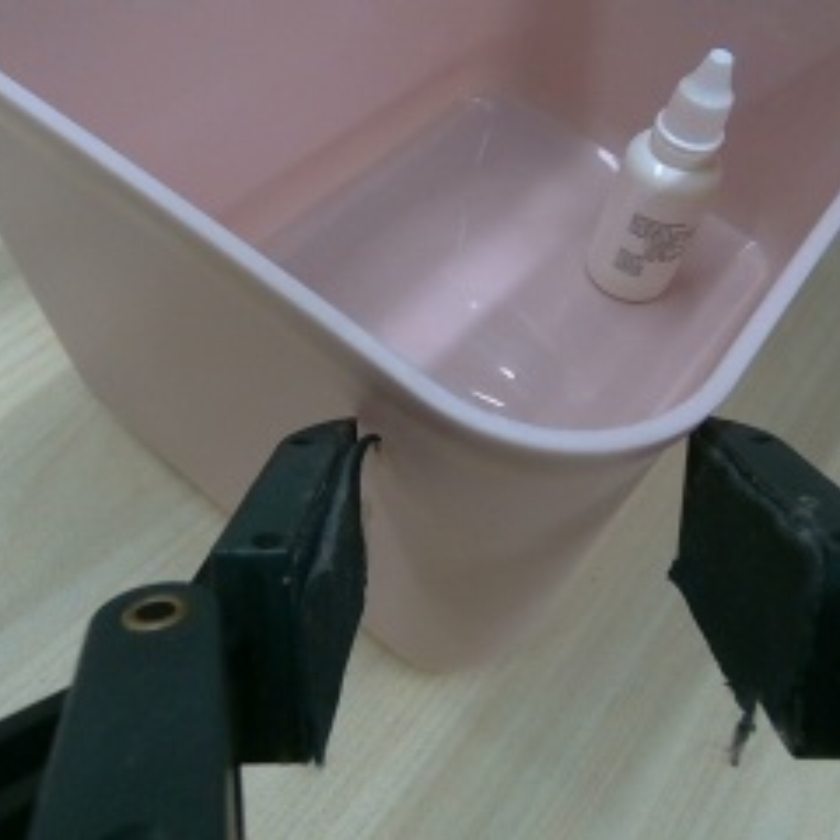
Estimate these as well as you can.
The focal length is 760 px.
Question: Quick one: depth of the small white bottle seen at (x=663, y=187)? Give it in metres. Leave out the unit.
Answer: 0.224

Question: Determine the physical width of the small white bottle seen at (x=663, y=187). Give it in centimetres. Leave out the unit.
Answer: 2.8

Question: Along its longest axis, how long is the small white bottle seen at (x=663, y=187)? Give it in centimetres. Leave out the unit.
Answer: 8.2

